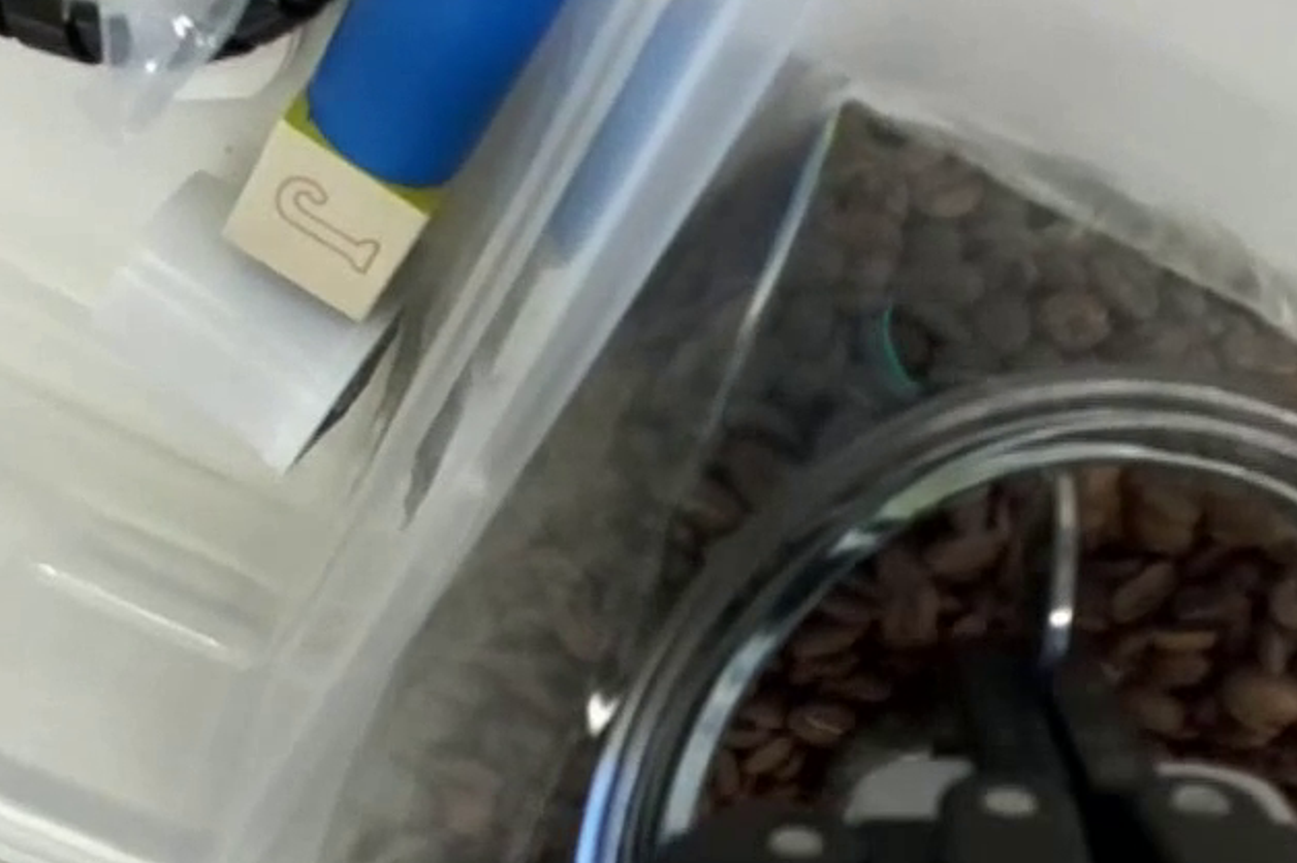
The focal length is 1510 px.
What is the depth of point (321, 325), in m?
0.29
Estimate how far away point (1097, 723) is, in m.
0.14
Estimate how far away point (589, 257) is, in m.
0.17
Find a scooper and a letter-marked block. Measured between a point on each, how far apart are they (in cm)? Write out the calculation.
Scooper: at (1064, 560), depth ≈ 18.9 cm
Letter-marked block: at (329, 217), depth ≈ 26.8 cm
Gap in the image plane ≈ 12.9 cm
Depth gap = 26.8 − 18.9 = 7.9 cm
Distance = √(gap in the image plane² + depth gap²) = √(12.9² + 7.9²) = 15.1 cm
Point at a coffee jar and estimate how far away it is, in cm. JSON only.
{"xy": [1095, 422], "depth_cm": 17.3}
